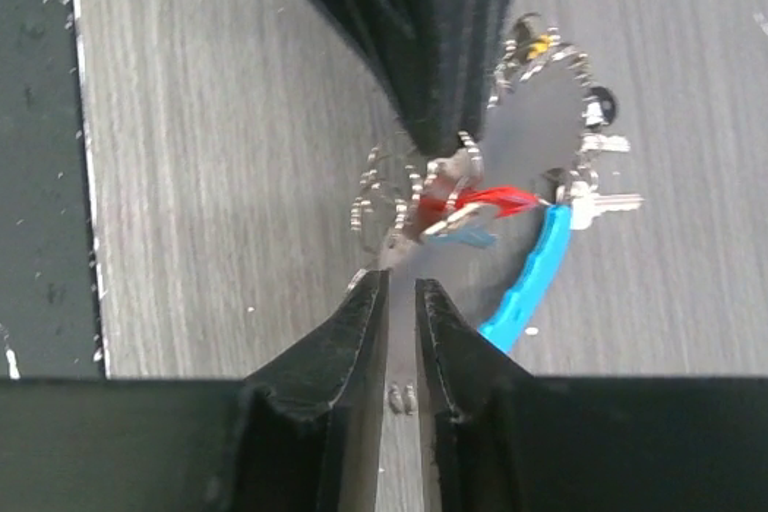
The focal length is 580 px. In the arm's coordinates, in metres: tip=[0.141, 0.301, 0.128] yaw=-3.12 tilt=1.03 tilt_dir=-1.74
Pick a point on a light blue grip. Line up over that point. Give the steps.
Light blue grip: pixel (505, 325)
Where the gripper would land: (325, 291)
Offset right in the image ≈ 0.083 m
Offset up in the image ≈ -0.015 m
Image right, in the arm's axes = (cos(yaw), sin(yaw)) = (cos(-3.12), sin(-3.12)) = (-1.000, -0.022)
Image up, in the arm's axes = (-sin(yaw), cos(yaw)) = (0.022, -1.000)
Move = offset right * image right + offset up * image up = 0.083 * (-1.000, -0.022) + (-0.015) * (0.022, -1.000) = (-0.083, 0.013) m
New position = tip + move = (0.141, 0.301) + (-0.083, 0.013) = (0.058, 0.314) m
Length of the move = sqrt((-0.083)^2 + 0.013^2) = 0.084 m
Already lined up (within 0.02 m)? 0.084 >= 0.02, so no
